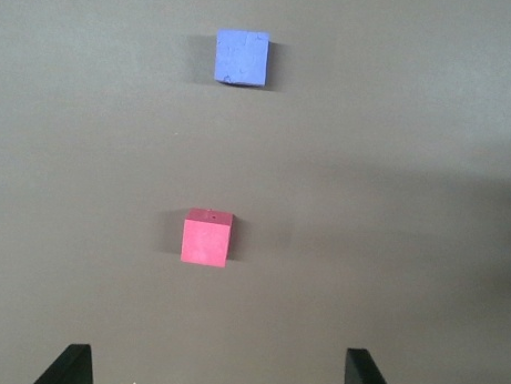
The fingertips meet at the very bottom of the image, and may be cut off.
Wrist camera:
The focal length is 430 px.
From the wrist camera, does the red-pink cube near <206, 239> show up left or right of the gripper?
I'd say left.

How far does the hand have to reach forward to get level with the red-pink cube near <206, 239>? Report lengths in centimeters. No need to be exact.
40 centimeters from the fingertips.

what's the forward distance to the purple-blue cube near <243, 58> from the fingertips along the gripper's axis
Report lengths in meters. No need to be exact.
Looks like 0.37 meters.

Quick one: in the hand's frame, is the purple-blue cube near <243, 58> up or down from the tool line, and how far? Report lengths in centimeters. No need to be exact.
It's 21 centimeters up in the gripper's frame.

